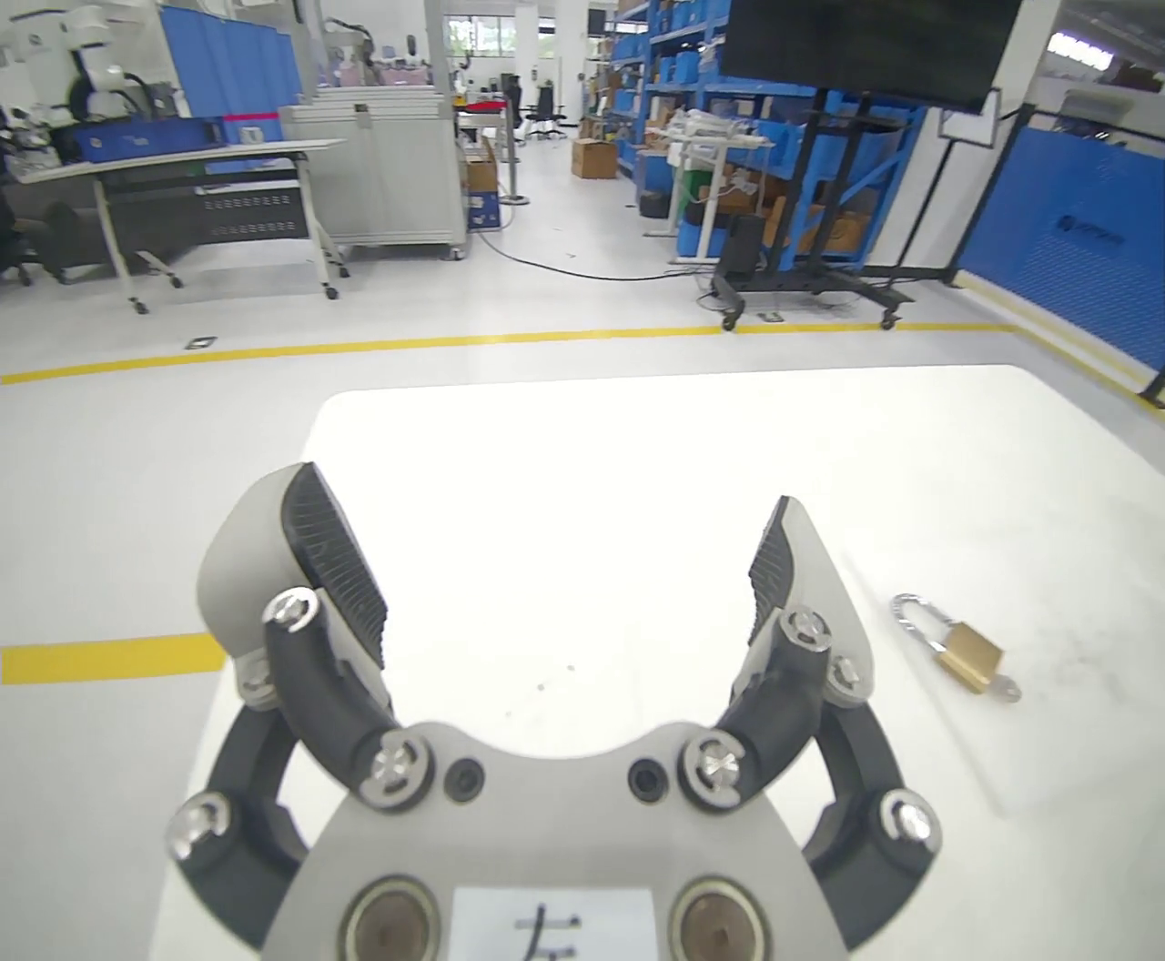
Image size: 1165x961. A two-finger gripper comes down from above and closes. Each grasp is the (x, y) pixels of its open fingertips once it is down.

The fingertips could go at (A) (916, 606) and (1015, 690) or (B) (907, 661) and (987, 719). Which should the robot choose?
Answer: A

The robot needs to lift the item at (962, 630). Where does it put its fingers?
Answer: [[926, 627], [1000, 682]]

